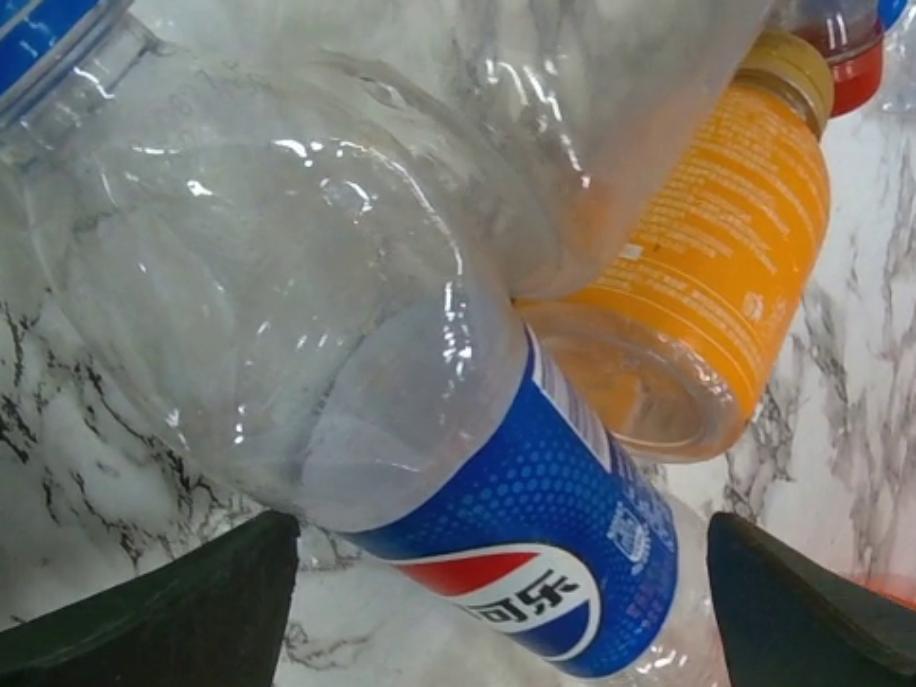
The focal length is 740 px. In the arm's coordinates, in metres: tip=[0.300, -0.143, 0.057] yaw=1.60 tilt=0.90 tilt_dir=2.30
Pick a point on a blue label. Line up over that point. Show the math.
Blue label: at (547, 538)
Spot straight below the gripper: (500, 529)
Offset right in the image ~ -0.001 m
Offset up in the image ~ 0.003 m
Image right, in the arm's axes = (cos(yaw), sin(yaw)) = (cos(1.60), sin(1.60)) = (-0.029, 1.000)
Image up, in the arm's axes = (-sin(yaw), cos(yaw)) = (-1.000, -0.029)
Move = offset right * image right + offset up * image up = -0.001 * (-0.029, 1.000) + 0.003 * (-1.000, -0.029) = (-0.003, -0.001) m
Goal = tip + move = (0.300, -0.143) + (-0.003, -0.001) = (0.297, -0.144) m
Length of the move = sqrt((-0.003)**2 + (-0.001)**2) = 0.003 m
Lined up to begin with (within 0.02 m)? 0.003 < 0.02, so yes
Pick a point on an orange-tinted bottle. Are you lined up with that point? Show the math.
Orange-tinted bottle: at (672, 341)
Spot straight below the gripper: (500, 529)
Offset right in the image ~ 0.043 m
Offset up in the image ~ 0.033 m
Image right, in the arm's axes = (cos(yaw), sin(yaw)) = (cos(1.60), sin(1.60)) = (-0.029, 1.000)
Image up, in the arm's axes = (-sin(yaw), cos(yaw)) = (-1.000, -0.029)
Move = offset right * image right + offset up * image up = 0.043 * (-0.029, 1.000) + 0.033 * (-1.000, -0.029) = (-0.034, 0.042) m
Goal = tip + move = (0.300, -0.143) + (-0.034, 0.042) = (0.266, -0.101) m
Length of the move = sqrt((-0.034)**2 + 0.042**2) = 0.054 m
Lined up (within 0.02 m)? 0.054 >= 0.02, so no
